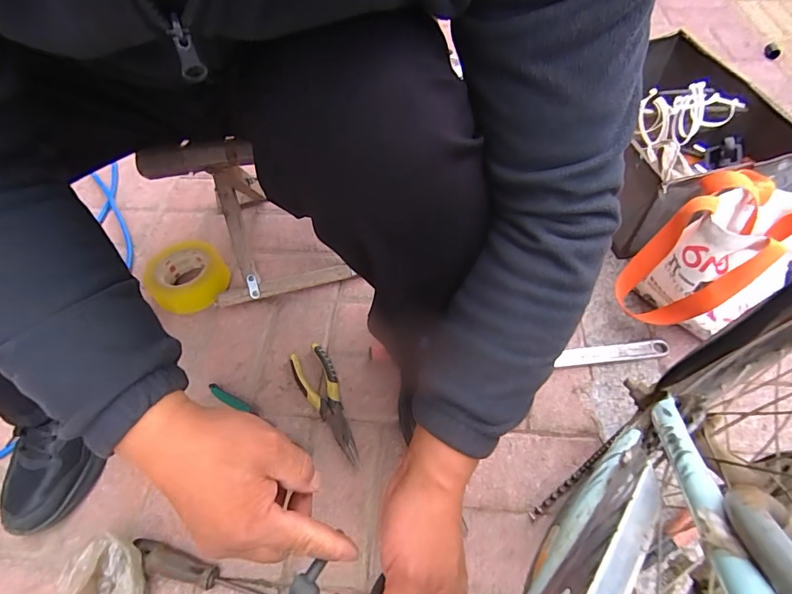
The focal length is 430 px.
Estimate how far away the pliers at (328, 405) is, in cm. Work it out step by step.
Edge pixels: (311, 346), (357, 464)
Physical size across the view ≈ 18.4 cm
Size in the image = √((357 − 311)² + (464 − 346)²) = 127 px
Depth = focal length × physical size ÷ size in the image = 430 × 18.4 ÷ 127 = 62.3 cm
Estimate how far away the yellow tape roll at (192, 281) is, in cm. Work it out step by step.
Edge pixels: (142, 277), (231, 277)
Physical size across the view ≈ 15.1 cm
Size in the image = 231 − 142 = 89 px
Depth = focal length × physical size ÷ size in the image = 430 × 15.1 ÷ 89 = 73.0 cm
